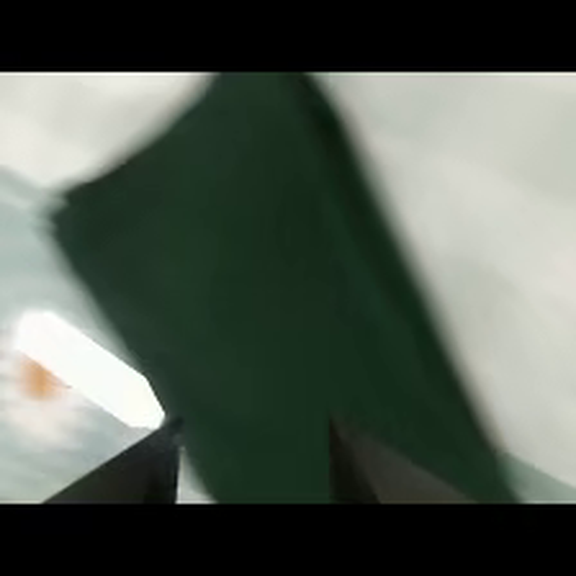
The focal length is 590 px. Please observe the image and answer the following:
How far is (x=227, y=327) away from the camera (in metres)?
0.379

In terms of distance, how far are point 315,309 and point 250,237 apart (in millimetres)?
59

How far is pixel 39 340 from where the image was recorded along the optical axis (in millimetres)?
492

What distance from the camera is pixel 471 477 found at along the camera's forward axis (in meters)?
0.310

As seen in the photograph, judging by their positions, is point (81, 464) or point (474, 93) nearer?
point (474, 93)

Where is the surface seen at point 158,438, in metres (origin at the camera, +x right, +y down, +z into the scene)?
(-0.027, 0.035, 0.173)

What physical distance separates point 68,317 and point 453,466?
0.305 m

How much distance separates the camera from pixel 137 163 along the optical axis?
1.299 feet

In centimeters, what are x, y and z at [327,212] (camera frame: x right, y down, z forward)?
(4.3, -6.0, 32.6)

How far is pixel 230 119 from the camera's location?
351mm

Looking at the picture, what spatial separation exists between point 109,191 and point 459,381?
264 millimetres

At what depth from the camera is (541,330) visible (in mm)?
276

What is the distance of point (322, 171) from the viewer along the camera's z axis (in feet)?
1.061

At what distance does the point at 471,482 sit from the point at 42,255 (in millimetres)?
351

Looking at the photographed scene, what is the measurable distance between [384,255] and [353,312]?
3.7 centimetres

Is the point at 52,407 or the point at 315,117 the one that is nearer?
the point at 315,117

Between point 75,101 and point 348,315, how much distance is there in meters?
0.251

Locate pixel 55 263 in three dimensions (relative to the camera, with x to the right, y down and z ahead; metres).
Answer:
(-0.153, -0.044, 0.462)

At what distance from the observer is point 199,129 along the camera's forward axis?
0.364 meters

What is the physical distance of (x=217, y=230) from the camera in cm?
36.9

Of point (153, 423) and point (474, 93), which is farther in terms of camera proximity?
point (153, 423)
